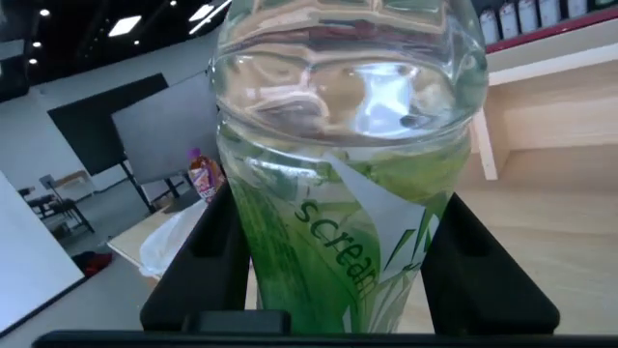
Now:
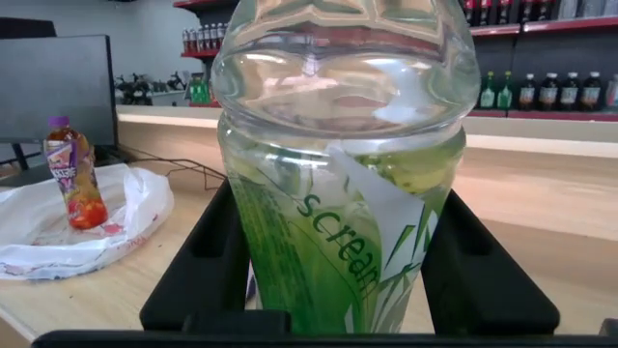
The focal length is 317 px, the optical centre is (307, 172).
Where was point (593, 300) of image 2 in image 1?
out of view
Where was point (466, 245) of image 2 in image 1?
on the gripper
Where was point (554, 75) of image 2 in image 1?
out of view
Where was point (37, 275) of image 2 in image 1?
hidden
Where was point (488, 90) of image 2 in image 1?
out of view
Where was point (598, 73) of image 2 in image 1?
out of view
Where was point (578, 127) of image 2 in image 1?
out of view
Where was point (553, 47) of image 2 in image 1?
out of view
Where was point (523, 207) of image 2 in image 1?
out of view
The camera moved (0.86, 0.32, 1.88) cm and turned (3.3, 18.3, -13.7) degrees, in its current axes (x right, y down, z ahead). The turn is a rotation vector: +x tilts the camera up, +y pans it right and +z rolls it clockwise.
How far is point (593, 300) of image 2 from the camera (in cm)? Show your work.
Same point in image 1: out of view, so can't triangulate
Estimated depth ≈ 37.4 cm
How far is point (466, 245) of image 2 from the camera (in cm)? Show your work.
Same point in image 1: it moves with the camera, so can't triangulate
Estimated depth ≈ 8.9 cm
